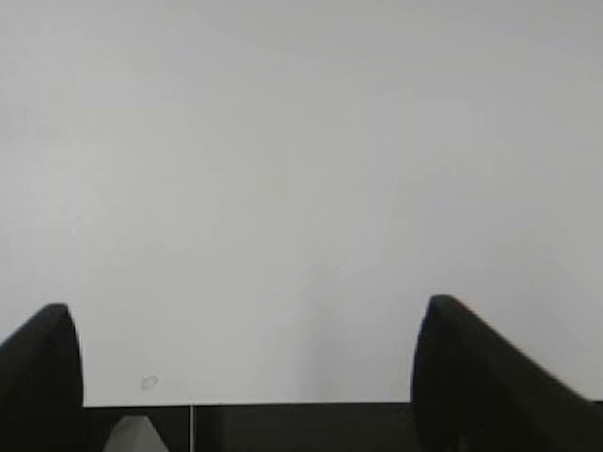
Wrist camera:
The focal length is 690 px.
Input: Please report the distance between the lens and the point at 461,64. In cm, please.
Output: 33.7 centimetres
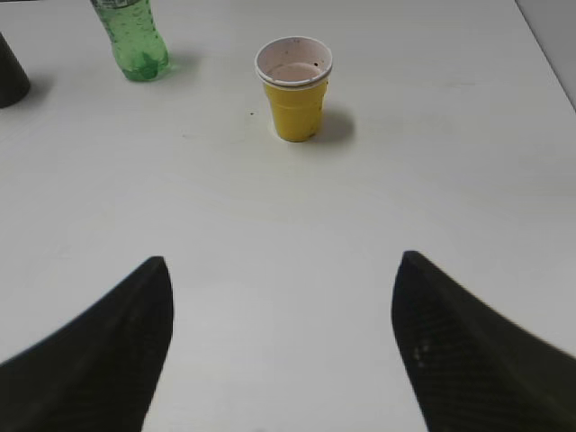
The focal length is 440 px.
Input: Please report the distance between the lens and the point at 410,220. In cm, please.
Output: 39.3 centimetres
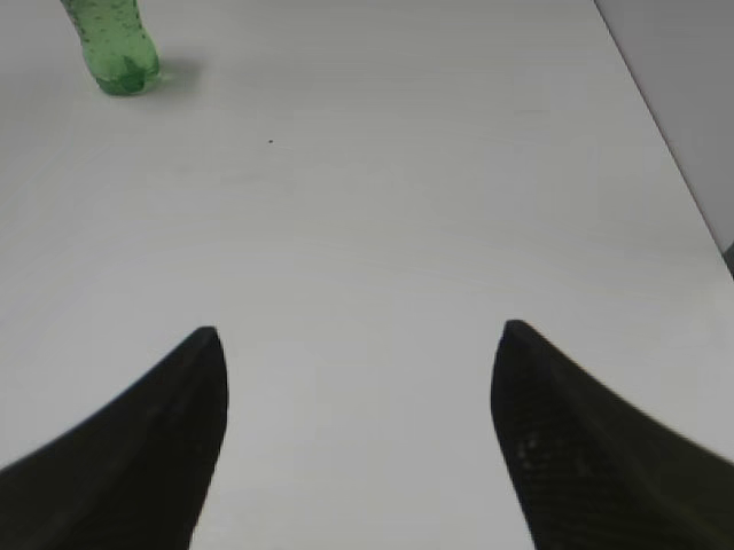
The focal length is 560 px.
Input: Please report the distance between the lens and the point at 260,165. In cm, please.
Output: 46.1 centimetres
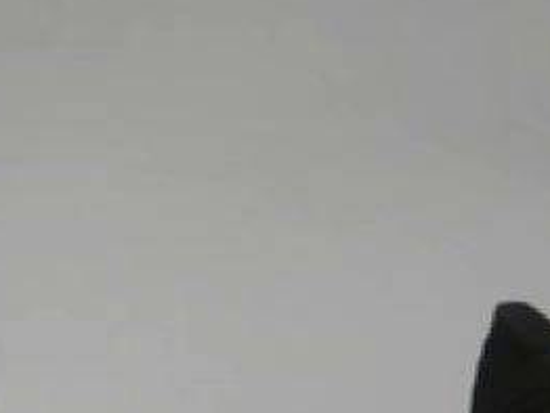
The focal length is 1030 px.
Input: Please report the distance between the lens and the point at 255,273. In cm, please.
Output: 38.6 centimetres
